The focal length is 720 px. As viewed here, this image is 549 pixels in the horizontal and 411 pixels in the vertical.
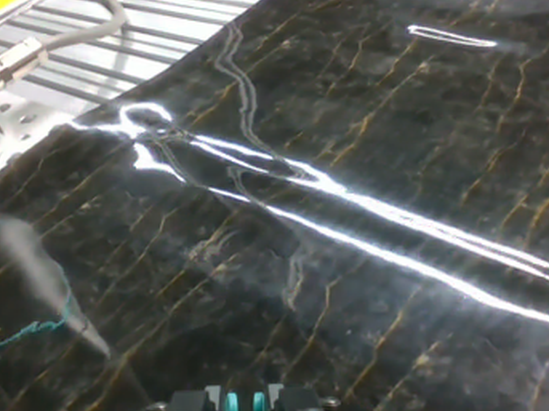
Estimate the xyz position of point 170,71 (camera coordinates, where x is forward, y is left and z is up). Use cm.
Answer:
(69.3, 10.0, 13.0)

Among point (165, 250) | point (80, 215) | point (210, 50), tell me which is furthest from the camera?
point (210, 50)

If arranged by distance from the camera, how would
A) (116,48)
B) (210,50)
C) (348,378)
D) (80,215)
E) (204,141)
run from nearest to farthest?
(348,378) < (80,215) < (204,141) < (210,50) < (116,48)

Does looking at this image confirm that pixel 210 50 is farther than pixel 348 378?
Yes

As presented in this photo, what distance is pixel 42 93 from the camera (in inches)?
28.14

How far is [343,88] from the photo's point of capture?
0.60 metres

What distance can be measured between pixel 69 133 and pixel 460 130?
13.22 inches

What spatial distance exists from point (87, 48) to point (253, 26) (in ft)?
0.62

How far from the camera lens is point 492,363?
37.0 centimetres

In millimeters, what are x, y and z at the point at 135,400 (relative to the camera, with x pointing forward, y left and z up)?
(401, 77, -108)

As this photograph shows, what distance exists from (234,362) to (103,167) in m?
0.25

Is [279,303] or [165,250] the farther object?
[165,250]

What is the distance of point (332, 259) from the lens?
45.2cm

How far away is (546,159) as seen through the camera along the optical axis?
47.9 cm

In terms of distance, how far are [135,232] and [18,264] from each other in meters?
0.09

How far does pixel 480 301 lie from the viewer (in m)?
0.40

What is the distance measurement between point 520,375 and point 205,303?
0.19 metres

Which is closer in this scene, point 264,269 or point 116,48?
point 264,269

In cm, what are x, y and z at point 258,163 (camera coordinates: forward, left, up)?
(54.6, 1.2, 3.2)

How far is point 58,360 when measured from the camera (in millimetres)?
436

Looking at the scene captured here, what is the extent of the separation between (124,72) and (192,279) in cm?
32.1

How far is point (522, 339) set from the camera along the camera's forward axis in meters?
0.38

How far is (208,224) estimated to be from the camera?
504 millimetres
